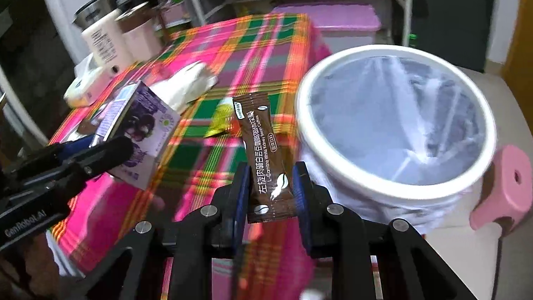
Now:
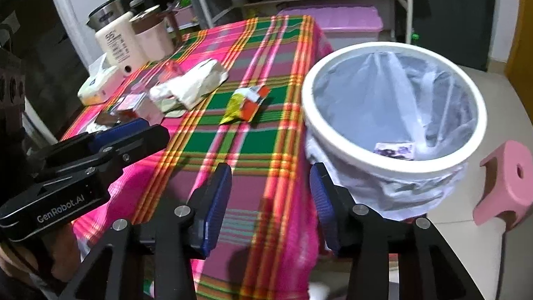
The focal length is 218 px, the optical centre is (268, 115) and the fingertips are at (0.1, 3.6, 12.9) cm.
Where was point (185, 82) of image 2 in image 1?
[170, 88]
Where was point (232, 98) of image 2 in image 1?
[218, 110]
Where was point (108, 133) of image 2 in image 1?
[76, 144]
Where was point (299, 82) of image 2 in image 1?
[293, 90]
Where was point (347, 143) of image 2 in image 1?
[348, 163]
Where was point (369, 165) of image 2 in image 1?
[371, 190]
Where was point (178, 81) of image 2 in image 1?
[163, 86]
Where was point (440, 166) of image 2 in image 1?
[447, 191]
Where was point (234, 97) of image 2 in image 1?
[220, 108]
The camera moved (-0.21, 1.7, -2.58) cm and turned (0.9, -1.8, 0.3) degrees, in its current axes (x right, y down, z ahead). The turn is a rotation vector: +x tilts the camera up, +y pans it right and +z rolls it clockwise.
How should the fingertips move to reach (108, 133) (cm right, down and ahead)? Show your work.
Same point in image 1: (76, 144)
Lens distortion: too large to triangulate
Depth by eye ≈ 14.6 cm
Right of the camera ≈ -13.4 cm
Down from the camera ≈ 1.5 cm
Offset = (right, down, depth) - fingertips = (-13.4, 1.5, 14.6) - (0.1, 3.6, 12.9) = (-13.5, -2.1, 1.7) cm
Between the fingers? no
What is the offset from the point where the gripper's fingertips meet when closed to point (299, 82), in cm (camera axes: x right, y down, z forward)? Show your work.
Same point in image 1: (293, 90)
Lens distortion: small
Without the rotation = (293, 90) rotated by (-0.9, 1.8, -0.3) degrees = (300, 93)
Disparity in y = 93 - 82 = 11 px
Pixels from centre = 93 - 115 = -22 px
Depth = (focal length · move down - pixels from centre · move ahead) / disparity = (218 · 1.7 - (-22) · (-2.58)) / 11 = (370.6 - 56.76) / 11 = 313.84 / 11 = 28.5 cm
Right of the camera = (x - centre x) · depth / focal length = (299 - 268) · 28.5 / 218 = 4.1 cm
Down from the camera = (y - centre y) · depth / focal length = (82 - 115) · 28.5 / 218 = -4.3 cm
Offset = (right, down, depth) - fingertips = (4.1, -4.3, 28.5) - (0.1, 3.6, 12.9) = (4.0, -7.9, 15.6) cm
Between the fingers? no
